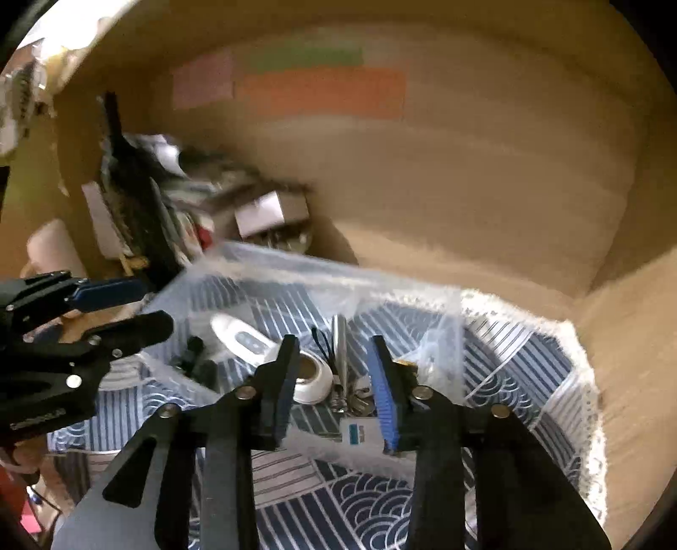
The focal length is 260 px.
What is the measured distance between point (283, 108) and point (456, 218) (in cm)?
25.8

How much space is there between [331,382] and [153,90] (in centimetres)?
56.6

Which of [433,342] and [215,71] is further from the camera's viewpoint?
[215,71]

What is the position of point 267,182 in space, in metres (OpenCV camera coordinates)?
(-0.081, -0.125, 0.310)

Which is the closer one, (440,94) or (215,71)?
(440,94)

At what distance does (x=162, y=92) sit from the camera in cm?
30.7

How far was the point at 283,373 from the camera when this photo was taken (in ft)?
0.290

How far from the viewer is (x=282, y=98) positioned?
0.895 ft

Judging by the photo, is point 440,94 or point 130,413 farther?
point 440,94

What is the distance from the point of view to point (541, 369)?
20.9 centimetres

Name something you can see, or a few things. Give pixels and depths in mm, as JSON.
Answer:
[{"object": "white tape roll", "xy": [315, 379], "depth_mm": 190}, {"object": "metal clip", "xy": [339, 351], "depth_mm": 246}, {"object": "bin", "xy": [317, 271], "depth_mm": 268}]

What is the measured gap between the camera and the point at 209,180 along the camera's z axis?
28.9cm

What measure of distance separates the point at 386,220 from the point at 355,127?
0.409 feet

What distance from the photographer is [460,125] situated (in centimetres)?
22.0

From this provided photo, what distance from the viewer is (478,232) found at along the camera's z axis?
0.923 feet

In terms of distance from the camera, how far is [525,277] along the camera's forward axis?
0.282m

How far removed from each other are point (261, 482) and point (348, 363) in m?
0.136

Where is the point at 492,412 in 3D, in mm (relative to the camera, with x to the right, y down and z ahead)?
(51, 42, 65)
